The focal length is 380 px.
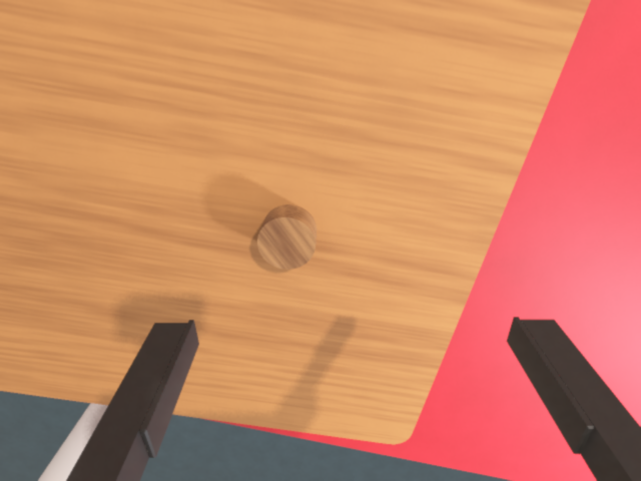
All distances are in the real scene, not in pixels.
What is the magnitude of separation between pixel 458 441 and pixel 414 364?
0.106m

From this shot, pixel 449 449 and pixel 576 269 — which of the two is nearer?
pixel 576 269

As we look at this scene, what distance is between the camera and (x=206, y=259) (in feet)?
0.880

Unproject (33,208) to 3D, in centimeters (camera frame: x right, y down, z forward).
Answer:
(-19.0, -2.1, 25.5)

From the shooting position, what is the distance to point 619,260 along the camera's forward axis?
0.262 meters

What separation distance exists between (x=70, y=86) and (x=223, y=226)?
11.7 cm

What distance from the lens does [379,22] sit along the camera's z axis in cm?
20.2

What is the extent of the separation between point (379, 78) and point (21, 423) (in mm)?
2096

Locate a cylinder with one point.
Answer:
(287,236)

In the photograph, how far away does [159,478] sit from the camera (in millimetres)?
1766

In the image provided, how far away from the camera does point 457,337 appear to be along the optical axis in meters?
0.295

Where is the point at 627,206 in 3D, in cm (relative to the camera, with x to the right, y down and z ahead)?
(19.6, -2.1, 24.5)

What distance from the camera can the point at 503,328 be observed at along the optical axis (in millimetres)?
290

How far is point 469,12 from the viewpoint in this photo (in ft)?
0.652

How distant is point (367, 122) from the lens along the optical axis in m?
0.225

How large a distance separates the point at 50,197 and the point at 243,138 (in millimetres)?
136

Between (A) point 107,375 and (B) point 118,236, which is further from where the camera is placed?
(A) point 107,375

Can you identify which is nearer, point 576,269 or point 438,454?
point 576,269
